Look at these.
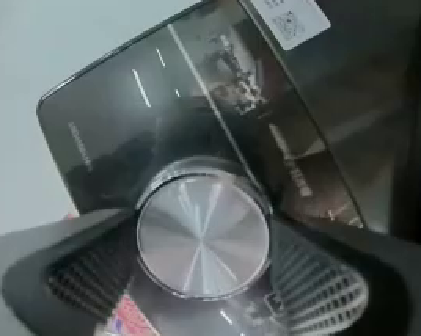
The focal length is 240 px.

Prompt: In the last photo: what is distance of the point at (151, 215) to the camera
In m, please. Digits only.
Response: 0.107

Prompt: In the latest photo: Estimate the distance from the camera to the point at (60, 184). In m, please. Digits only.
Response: 0.893

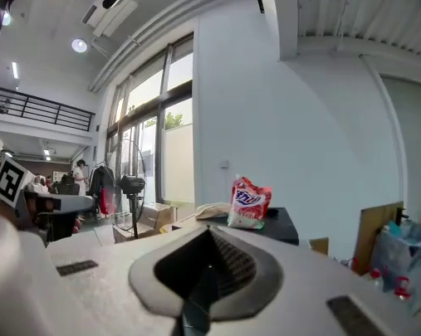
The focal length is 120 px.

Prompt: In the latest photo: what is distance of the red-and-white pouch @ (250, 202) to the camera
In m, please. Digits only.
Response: 0.572

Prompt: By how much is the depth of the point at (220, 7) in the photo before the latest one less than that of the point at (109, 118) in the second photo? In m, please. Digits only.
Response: 3.195

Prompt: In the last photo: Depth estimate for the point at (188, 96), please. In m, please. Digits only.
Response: 1.992

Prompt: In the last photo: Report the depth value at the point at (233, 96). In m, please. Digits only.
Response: 1.287

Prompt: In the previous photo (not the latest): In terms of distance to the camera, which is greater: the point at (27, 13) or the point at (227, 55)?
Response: point at (27, 13)

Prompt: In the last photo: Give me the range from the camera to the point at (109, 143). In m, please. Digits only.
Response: 3.252

